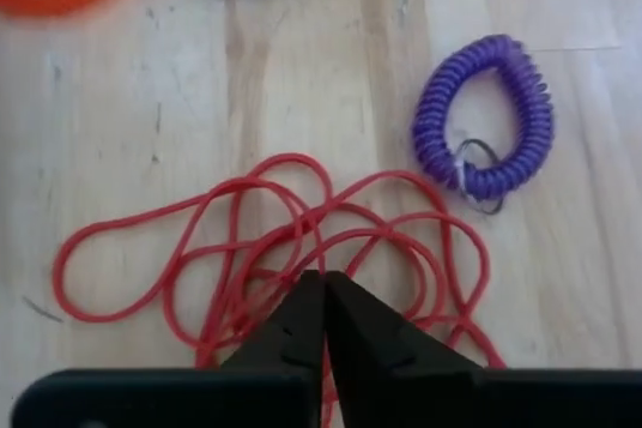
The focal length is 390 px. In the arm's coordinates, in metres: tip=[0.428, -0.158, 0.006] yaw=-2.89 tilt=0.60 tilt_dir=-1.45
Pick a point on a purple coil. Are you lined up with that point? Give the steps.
Purple coil: pixel (495, 52)
Going straight down, the gripper lands at: (313, 286)
Gap right in the image ≈ 0.061 m
Gap up in the image ≈ 0.078 m
Image right, in the arm's axes = (cos(yaw), sin(yaw)) = (cos(-2.89), sin(-2.89)) = (-0.969, -0.249)
Image up, in the arm's axes = (-sin(yaw), cos(yaw)) = (0.249, -0.969)
Move = gap right × image right + gap up × image up = 0.061 × (-0.969, -0.249) + 0.078 × (0.249, -0.969) = (-0.040, -0.091) m
Goal = tip + move = (0.428, -0.158) + (-0.040, -0.091) = (0.388, -0.249) m
Length of the move = √((-0.040)² + (-0.091)²) = 0.099 m
Lined up (within 0.02 m)? 0.099 ≥ 0.02, so no
